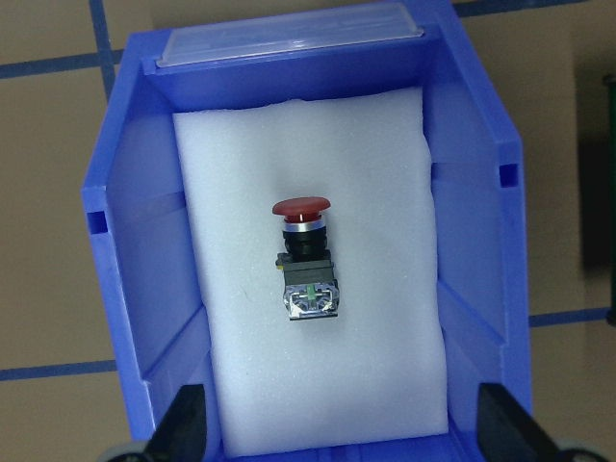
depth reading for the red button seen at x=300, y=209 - 28.1 cm
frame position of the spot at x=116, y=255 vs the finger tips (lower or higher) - higher
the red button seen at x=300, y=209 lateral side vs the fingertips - left
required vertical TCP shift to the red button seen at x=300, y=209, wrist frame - 5.8 cm up
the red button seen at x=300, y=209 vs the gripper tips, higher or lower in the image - higher
